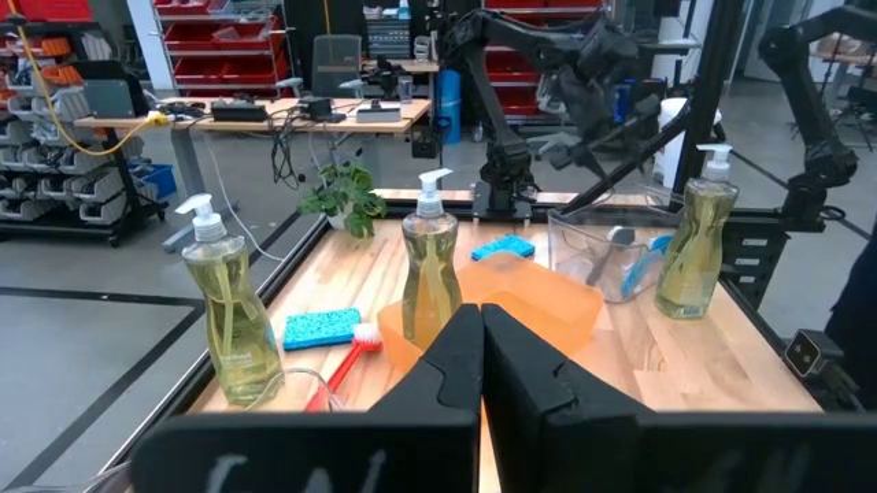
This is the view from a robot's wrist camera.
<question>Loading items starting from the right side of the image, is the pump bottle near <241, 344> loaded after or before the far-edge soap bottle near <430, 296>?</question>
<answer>After.</answer>
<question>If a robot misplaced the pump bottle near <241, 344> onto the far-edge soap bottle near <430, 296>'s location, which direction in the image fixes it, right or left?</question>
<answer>Left.</answer>
